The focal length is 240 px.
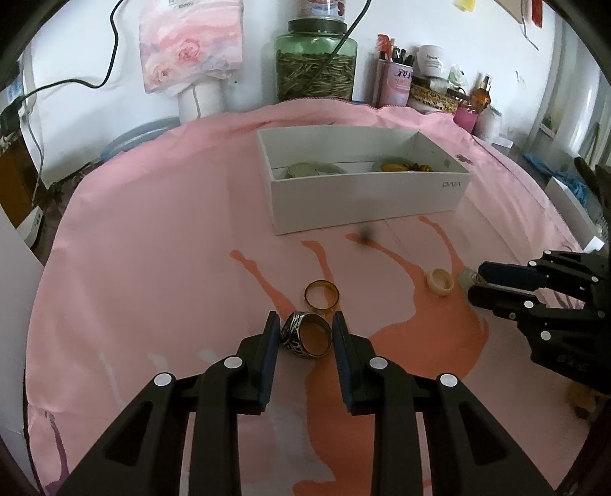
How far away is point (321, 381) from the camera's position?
11.0 centimetres

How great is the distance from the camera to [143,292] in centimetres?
13.4

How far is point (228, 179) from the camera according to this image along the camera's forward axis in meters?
0.208

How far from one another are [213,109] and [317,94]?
14.6cm

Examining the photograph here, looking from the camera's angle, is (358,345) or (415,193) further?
(415,193)

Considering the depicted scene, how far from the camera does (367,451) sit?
0.084m

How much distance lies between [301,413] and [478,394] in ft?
0.363

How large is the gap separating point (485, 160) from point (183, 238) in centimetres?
47.7

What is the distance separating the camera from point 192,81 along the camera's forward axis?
0.198 metres

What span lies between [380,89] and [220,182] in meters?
0.337

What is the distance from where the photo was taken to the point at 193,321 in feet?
0.415

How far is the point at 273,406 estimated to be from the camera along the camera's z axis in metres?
0.100

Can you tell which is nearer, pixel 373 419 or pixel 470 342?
pixel 373 419

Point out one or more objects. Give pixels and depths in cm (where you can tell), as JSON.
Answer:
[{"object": "floral tissue pack", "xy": [191, 46]}, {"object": "green bangle", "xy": [306, 170]}, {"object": "white open box", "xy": [363, 183], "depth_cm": 15.2}, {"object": "amber ring", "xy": [322, 297]}, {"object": "black-and-silver patterned ring", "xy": [306, 336]}, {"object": "green glass jar", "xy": [315, 65]}]

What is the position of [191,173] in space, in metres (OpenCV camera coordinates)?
(-0.122, -0.090, 0.216)

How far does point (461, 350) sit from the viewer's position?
4.69 inches

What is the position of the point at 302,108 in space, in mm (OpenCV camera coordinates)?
(-5, -188, 250)

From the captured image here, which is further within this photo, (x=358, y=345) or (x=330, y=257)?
(x=330, y=257)
